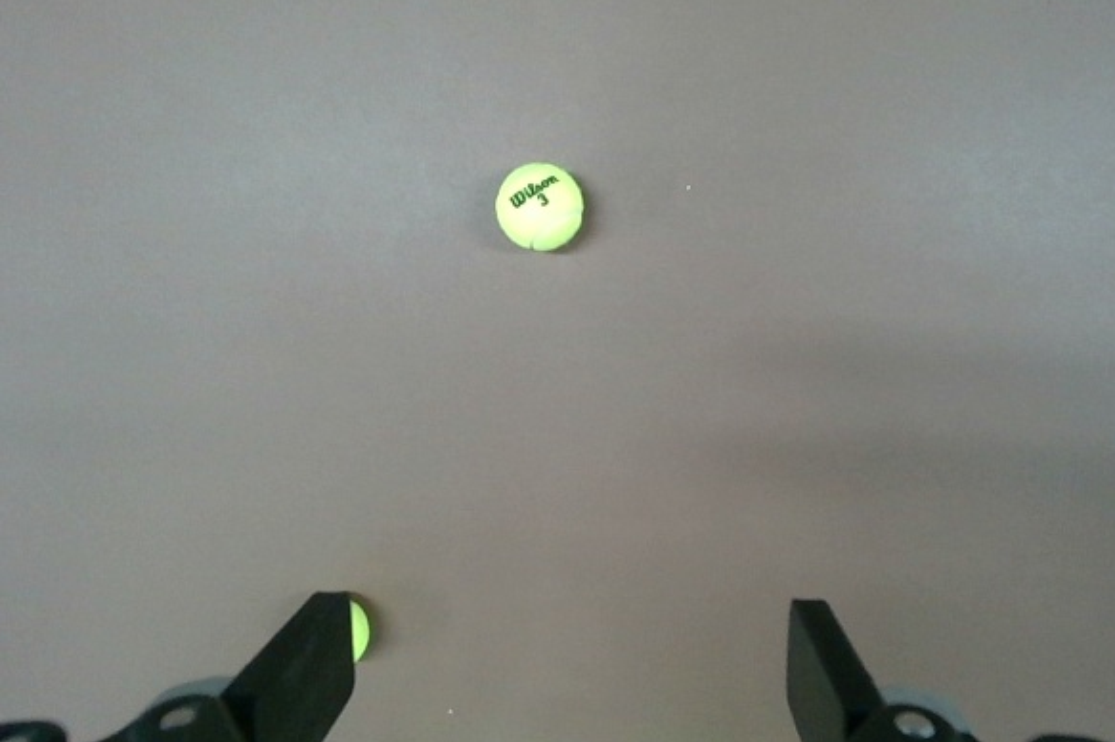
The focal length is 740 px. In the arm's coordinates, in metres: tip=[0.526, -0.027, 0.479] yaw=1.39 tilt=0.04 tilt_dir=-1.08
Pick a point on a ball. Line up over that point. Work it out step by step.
Ball: at (538, 197)
Going straight down, the gripper lands at: (623, 368)
Offset right in the picture: about -0.061 m
Offset up in the picture: about 0.142 m
Picture right, in the arm's axes = (cos(yaw), sin(yaw)) = (cos(1.39), sin(1.39)) = (0.180, 0.984)
Picture up, in the arm's axes = (-sin(yaw), cos(yaw)) = (-0.984, 0.180)
Move = offset right * picture right + offset up * picture up = -0.061 * (0.180, 0.984) + 0.142 * (-0.984, 0.180) = (-0.151, -0.034) m
New position = tip + move = (0.526, -0.027) + (-0.151, -0.034) = (0.375, -0.061) m
Distance to move = sqrt((-0.151)^2 + (-0.034)^2) = 0.155 m
Lined up already (within 0.02 m)? 0.155 >= 0.02, so no
